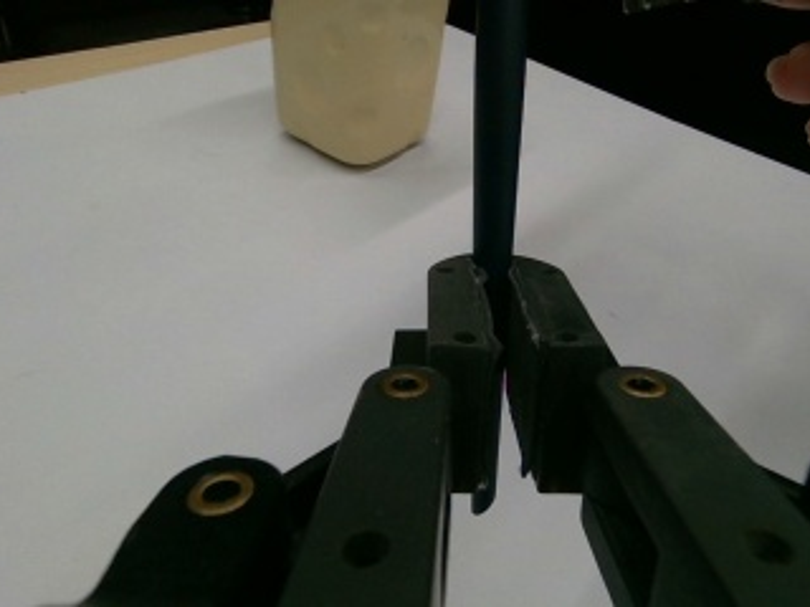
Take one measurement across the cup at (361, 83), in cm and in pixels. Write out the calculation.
True size ≈ 9.7 cm
Edge pixels: (274, 83), (434, 83)
Apparent size = 434 - 274 = 160 px
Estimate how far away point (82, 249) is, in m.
0.260
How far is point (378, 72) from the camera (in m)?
0.301
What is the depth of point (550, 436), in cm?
8.2
